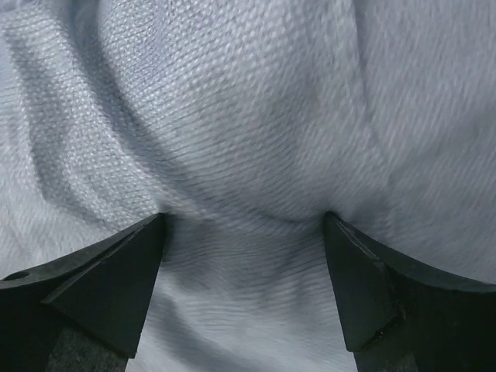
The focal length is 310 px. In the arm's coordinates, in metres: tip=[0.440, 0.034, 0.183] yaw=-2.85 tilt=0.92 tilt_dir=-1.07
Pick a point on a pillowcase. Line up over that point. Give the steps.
Pillowcase: at (248, 116)
Where the gripper would land: (243, 222)
Offset right in the picture: about 0.010 m
Offset up in the picture: about 0.045 m
Picture right, in the arm's axes = (cos(yaw), sin(yaw)) = (cos(-2.85), sin(-2.85)) = (-0.958, -0.287)
Picture up, in the arm's axes = (-sin(yaw), cos(yaw)) = (0.287, -0.958)
Move = offset right * picture right + offset up * picture up = 0.010 * (-0.958, -0.287) + 0.045 * (0.287, -0.958) = (0.003, -0.046) m
Target = tip + move = (0.440, 0.034) + (0.003, -0.046) = (0.443, -0.012) m
Distance to move = sqrt(0.003^2 + (-0.046)^2) = 0.046 m
Lined up to begin with (within 0.02 m)? 0.046 >= 0.02, so no
